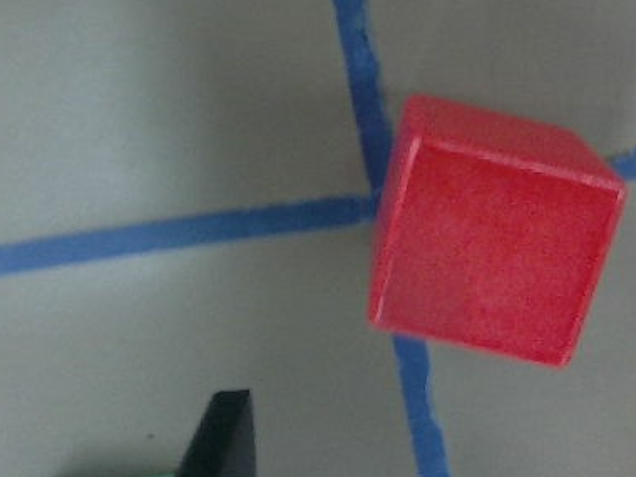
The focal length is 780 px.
the red block relative to the jaws, all three axes please
A. 13 mm to the right, 40 mm down and 16 mm forward
B. 13 mm to the right, 40 mm up and 16 mm forward
B
